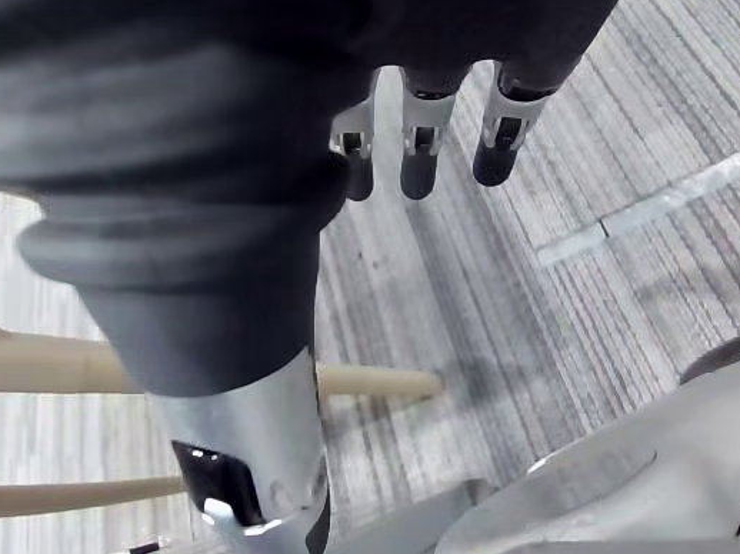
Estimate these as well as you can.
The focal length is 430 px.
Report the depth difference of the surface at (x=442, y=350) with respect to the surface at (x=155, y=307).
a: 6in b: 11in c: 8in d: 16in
d
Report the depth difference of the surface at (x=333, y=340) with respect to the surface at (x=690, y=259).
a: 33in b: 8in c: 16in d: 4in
b
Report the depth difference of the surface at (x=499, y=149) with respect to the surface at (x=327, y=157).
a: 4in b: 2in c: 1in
a
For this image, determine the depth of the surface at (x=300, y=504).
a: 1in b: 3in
b
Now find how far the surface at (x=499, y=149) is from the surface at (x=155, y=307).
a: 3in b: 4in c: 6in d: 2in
c
